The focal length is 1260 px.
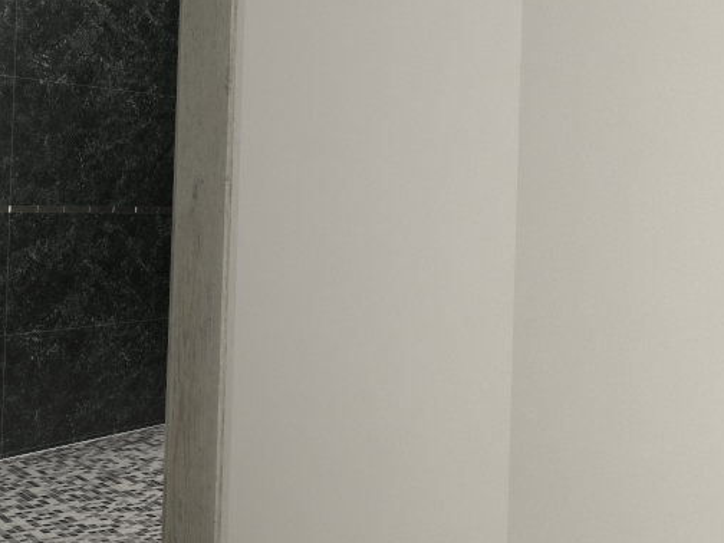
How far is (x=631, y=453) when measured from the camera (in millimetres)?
2531

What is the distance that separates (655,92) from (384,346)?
2.86 feet

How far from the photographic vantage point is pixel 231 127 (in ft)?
10.2

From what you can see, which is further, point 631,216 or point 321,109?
point 321,109

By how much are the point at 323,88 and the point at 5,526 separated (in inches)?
94.2

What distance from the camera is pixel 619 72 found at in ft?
8.26

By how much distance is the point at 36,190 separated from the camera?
5.81m

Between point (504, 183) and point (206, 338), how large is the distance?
2.91ft

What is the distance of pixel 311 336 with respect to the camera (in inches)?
119

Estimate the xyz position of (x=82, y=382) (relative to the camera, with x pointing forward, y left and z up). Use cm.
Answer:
(611, 124, -50)

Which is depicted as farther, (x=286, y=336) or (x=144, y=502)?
(x=144, y=502)

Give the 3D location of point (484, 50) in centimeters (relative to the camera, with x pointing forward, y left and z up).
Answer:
(274, -27, 48)

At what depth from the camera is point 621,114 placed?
8.27ft

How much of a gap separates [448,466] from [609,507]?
406mm

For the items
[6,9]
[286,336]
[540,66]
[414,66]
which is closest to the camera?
[540,66]

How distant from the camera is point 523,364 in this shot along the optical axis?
2709mm

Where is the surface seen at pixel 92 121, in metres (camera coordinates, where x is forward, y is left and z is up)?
(6.04, 1.21, 0.70)

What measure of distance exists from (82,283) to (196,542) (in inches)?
120

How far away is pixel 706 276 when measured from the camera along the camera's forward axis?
2398 millimetres

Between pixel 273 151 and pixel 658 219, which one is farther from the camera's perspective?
pixel 273 151

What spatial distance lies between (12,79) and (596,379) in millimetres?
3780

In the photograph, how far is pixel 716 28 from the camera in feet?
7.75

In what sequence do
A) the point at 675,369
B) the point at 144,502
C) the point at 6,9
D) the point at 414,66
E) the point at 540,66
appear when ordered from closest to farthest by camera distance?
the point at 675,369 → the point at 540,66 → the point at 414,66 → the point at 144,502 → the point at 6,9
